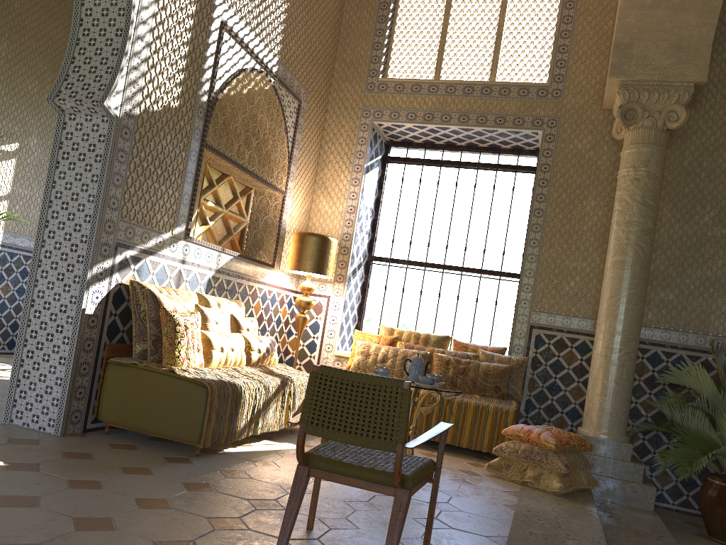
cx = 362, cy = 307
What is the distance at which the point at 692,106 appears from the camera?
8.95 metres

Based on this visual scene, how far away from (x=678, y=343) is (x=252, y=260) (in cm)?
622

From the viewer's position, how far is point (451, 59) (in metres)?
10.6

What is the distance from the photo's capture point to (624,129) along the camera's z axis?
29.2ft

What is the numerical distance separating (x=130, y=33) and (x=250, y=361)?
12.6 feet

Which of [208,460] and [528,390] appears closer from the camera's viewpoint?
[208,460]

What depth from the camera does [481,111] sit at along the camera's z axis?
398 inches

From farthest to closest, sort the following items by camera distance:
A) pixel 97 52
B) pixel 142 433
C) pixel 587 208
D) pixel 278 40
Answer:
1. pixel 587 208
2. pixel 278 40
3. pixel 142 433
4. pixel 97 52

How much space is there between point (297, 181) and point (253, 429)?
4737 mm

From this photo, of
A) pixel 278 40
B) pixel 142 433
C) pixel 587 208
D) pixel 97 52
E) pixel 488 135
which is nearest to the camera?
pixel 97 52

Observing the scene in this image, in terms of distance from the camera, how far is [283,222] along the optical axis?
32.4 feet

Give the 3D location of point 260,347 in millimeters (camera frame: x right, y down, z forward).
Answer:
(-1305, 506, 7995)

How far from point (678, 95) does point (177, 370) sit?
284 inches

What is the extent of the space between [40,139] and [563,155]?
9179 millimetres

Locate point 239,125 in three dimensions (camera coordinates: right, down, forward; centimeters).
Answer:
(-162, -238, 825)

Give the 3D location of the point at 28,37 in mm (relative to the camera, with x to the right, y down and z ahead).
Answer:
(-5822, -4694, 10910)

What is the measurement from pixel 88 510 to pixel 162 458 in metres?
1.65

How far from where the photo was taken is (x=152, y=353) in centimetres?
637

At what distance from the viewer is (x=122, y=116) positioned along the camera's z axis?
243 inches

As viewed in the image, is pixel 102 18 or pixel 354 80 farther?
pixel 354 80

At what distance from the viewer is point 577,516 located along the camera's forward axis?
611 centimetres

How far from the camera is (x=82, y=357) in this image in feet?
20.0
